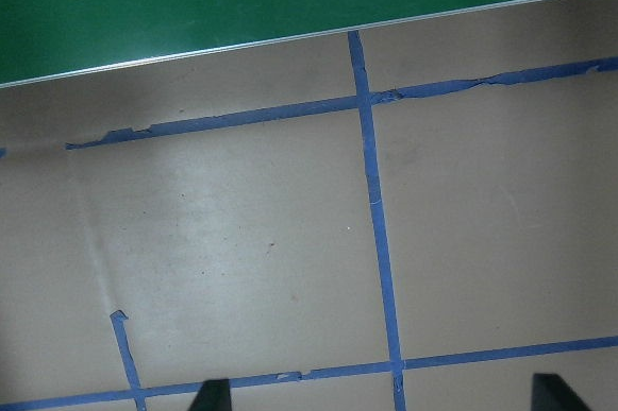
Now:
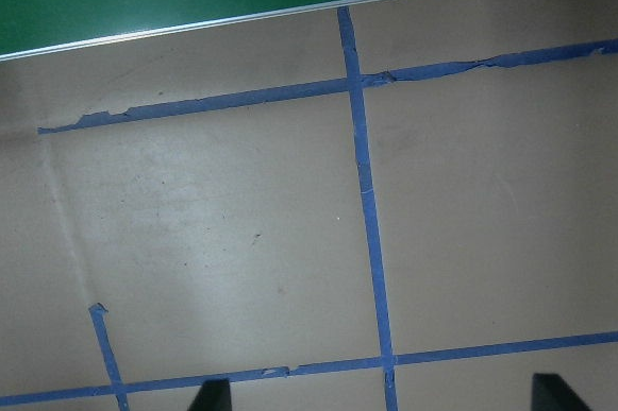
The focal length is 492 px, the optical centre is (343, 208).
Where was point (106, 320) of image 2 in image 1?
[127, 326]
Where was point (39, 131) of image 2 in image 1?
[67, 146]
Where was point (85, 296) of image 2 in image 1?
[107, 304]
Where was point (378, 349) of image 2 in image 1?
[386, 354]
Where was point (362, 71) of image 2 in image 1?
[371, 89]
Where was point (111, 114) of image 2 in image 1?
[134, 130]
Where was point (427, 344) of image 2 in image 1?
[434, 349]
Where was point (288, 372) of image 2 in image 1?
[301, 376]
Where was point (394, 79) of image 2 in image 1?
[401, 96]
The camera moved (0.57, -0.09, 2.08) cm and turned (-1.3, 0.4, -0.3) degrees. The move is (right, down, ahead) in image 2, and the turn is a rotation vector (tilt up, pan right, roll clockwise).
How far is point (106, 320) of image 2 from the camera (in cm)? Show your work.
Match in image 1: (127, 326)
Lens distortion: small
Corrected for the turn = (127, 326) rotated by (1.3, -0.4, 0.3) degrees = (123, 313)
Shift in x = 123 - 106 = 17 px
Pixels from centre = 123 - 343 = -220 px
Depth = (focal length · move right - pixels from centre · move ahead) / shift = (492 · 0.57 - (-220) · 2.08) / 17 = (280.44 - (-457.6)) / 17 = 738.04 / 17 = 43.4 cm
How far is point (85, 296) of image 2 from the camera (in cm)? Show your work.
Match in image 1: (107, 304)
Lens distortion: small
Corrected for the turn = (107, 304) rotated by (1.3, -0.4, 0.3) degrees = (103, 292)
Shift in x = 103 - 85 = 18 px
Pixels from centre = 103 - 343 = -240 px
Depth = (focal length · move right - pixels from centre · move ahead) / shift = (492 · 0.57 - (-240) · 2.08) / 18 = (280.44 - (-499.2)) / 18 = 779.64 / 18 = 43.3 cm
